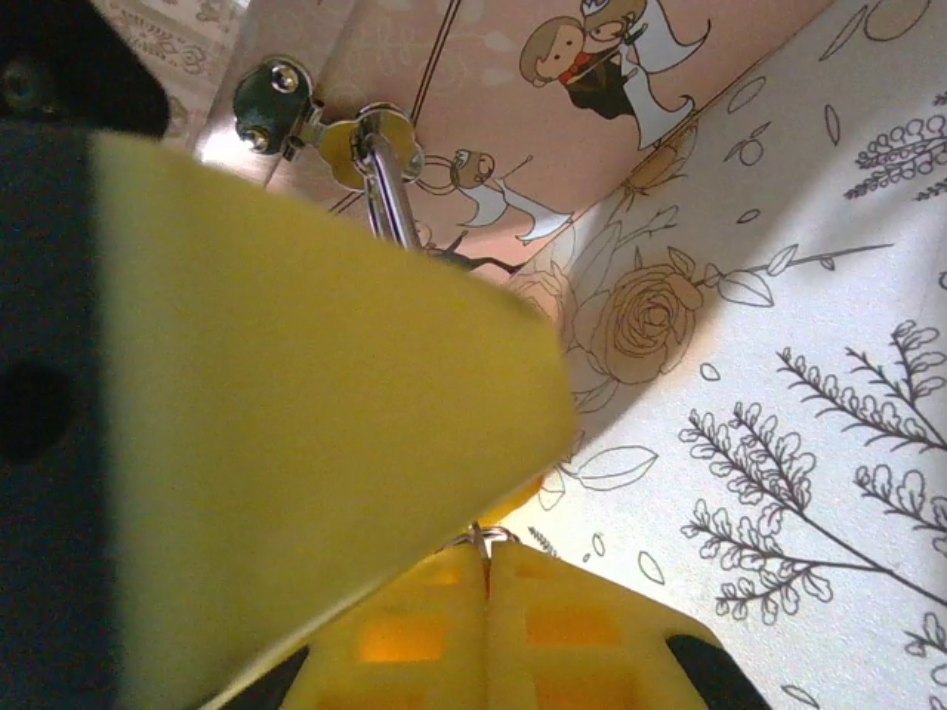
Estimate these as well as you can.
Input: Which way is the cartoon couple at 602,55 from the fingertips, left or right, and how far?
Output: Right 1 inch.
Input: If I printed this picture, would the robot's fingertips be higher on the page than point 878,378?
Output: No.
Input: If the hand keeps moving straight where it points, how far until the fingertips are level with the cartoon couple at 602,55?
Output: 2 inches.
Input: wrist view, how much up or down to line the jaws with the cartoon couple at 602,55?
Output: Up 3 inches.
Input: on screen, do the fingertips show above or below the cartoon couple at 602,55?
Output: In the photo, the fingertips are below the cartoon couple at 602,55.
